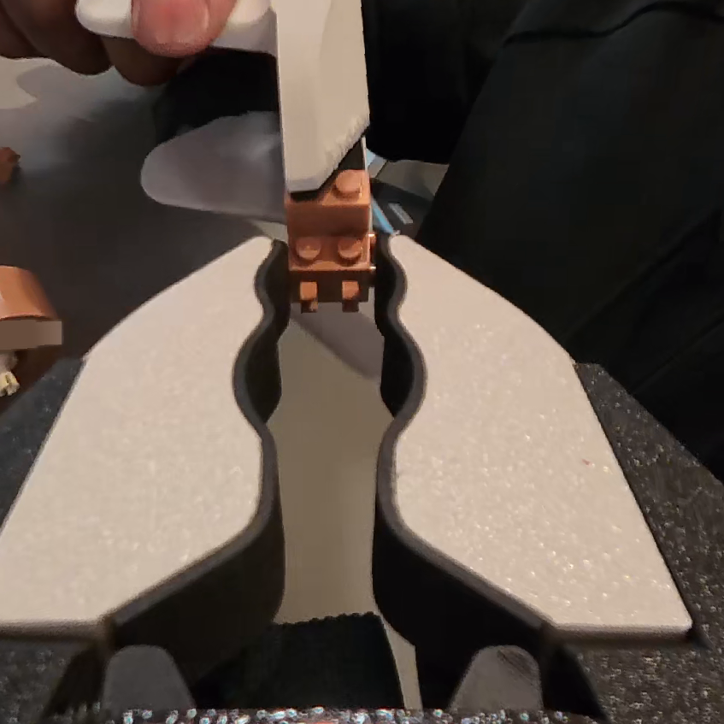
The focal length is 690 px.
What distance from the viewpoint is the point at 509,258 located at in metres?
0.325

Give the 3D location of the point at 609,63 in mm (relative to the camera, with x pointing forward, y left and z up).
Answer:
(302, -110, 136)

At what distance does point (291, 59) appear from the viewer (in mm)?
119

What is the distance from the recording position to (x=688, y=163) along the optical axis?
27.6cm

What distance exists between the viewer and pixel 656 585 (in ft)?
0.228

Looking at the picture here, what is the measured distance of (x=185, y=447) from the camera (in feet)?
0.265

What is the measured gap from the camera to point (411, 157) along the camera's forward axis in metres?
0.469

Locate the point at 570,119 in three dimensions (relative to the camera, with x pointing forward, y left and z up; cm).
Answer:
(31.1, -9.5, 11.3)

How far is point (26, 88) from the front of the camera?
27.9 cm

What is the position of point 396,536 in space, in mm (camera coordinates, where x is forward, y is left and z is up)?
(72, -3, -17)

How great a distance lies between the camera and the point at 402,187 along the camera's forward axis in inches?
27.38

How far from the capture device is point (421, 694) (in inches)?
7.84
